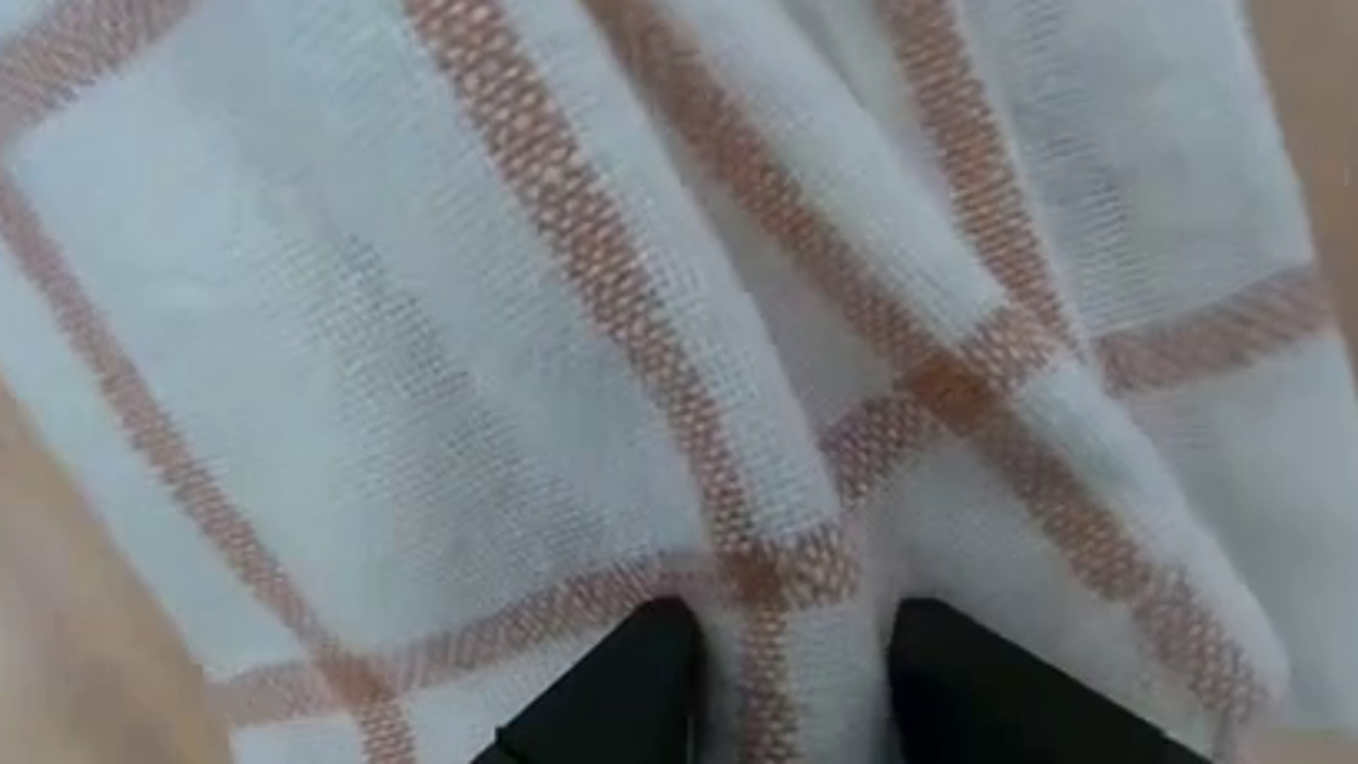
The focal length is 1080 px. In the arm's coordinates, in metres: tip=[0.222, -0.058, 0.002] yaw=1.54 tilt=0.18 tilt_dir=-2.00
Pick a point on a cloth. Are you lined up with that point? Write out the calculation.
Cloth: pixel (569, 244)
Going straight down, the gripper lands at: (800, 650)
Gap right in the image ≈ -0.022 m
Gap up in the image ≈ 0.040 m
Image right, in the arm's axes = (cos(yaw), sin(yaw)) = (cos(1.54), sin(1.54)) = (0.031, 1.000)
Image up, in the arm's axes = (-sin(yaw), cos(yaw)) = (-1.000, 0.031)
Move = gap right × image right + gap up × image up = -0.022 × (0.031, 1.000) + 0.040 × (-1.000, 0.031) = (-0.041, -0.021) m
Target = tip + move = (0.222, -0.058) + (-0.041, -0.021) = (0.181, -0.079) m
Length of the move = √((-0.041)² + (-0.021)²) = 0.046 m
Lined up (within 0.02 m)? 0.046 ≥ 0.02, so no
